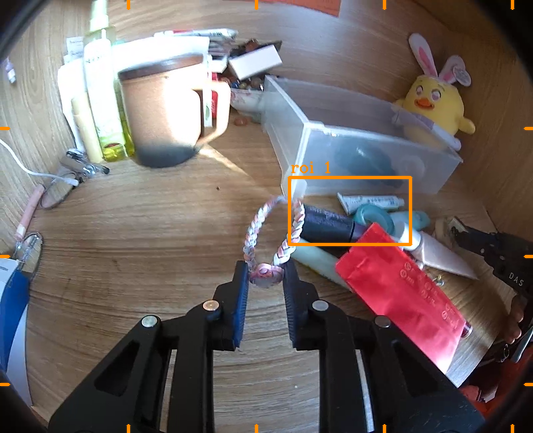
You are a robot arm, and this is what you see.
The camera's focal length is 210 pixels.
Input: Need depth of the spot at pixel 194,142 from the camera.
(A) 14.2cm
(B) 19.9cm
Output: B
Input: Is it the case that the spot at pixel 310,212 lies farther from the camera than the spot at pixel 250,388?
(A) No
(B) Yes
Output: B
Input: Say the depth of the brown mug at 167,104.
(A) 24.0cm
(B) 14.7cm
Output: B
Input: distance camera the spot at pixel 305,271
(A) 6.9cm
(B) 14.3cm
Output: B
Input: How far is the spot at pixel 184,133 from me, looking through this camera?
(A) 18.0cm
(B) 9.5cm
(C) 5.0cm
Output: A
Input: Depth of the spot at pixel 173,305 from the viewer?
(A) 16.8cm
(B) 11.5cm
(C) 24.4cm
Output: B
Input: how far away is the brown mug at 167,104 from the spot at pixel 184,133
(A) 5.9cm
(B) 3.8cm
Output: B
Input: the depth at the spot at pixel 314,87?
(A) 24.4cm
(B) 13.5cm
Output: A
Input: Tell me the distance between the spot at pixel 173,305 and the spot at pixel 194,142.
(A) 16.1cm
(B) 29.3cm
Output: A
